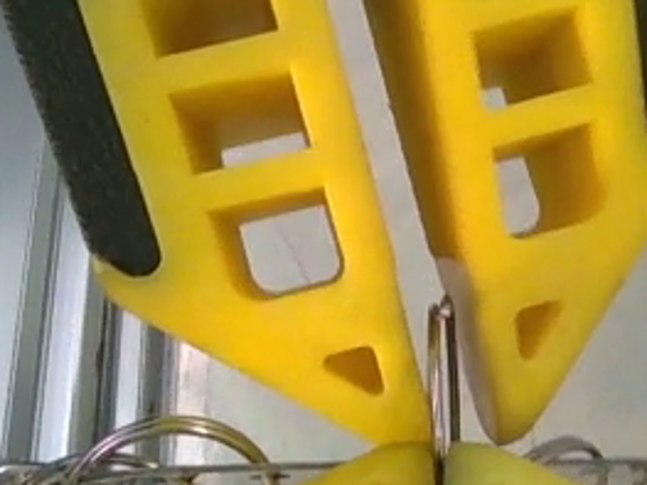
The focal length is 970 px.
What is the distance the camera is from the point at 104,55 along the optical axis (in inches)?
3.23

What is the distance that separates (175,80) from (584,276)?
0.139ft

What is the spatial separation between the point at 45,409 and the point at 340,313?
0.202 m

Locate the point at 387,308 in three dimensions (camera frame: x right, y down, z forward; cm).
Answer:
(0.6, 0.6, 9.1)

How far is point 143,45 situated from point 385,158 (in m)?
0.206

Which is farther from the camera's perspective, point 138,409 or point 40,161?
point 40,161

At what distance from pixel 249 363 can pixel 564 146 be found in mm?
36

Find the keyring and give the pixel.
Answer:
(441, 353)

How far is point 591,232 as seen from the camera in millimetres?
91

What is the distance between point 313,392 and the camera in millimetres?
94

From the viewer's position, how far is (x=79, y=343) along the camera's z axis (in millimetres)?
280

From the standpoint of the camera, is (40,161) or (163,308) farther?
(40,161)

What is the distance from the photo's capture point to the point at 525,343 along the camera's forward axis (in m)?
0.095

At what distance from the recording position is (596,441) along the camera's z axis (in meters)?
0.240

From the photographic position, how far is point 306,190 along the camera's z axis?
8.7cm

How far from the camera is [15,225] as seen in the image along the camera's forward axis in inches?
11.75

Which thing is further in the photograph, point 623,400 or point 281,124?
point 623,400

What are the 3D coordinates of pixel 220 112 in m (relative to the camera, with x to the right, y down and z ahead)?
(-0.009, -0.012, 0.089)
